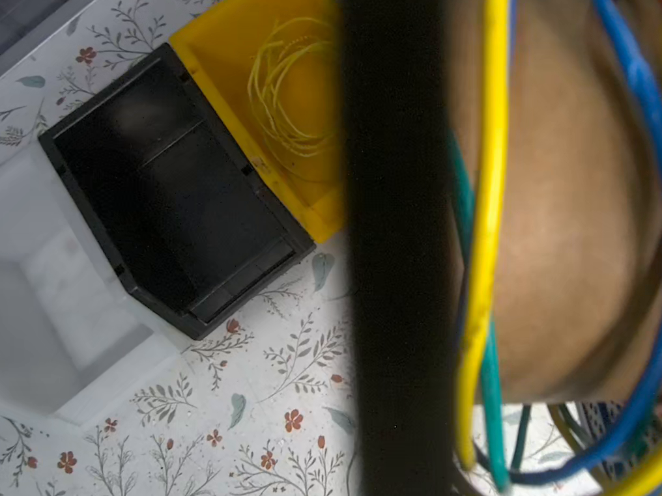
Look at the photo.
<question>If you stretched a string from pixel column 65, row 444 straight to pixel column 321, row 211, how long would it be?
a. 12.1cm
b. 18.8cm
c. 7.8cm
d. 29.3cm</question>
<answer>d</answer>
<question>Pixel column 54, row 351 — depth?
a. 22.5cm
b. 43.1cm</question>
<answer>b</answer>
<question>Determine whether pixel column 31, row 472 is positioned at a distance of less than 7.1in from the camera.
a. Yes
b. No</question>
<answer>b</answer>
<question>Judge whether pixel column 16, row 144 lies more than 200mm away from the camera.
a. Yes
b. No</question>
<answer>a</answer>
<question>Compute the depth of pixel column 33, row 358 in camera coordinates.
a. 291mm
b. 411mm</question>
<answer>b</answer>
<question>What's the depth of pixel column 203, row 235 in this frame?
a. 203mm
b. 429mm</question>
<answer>b</answer>
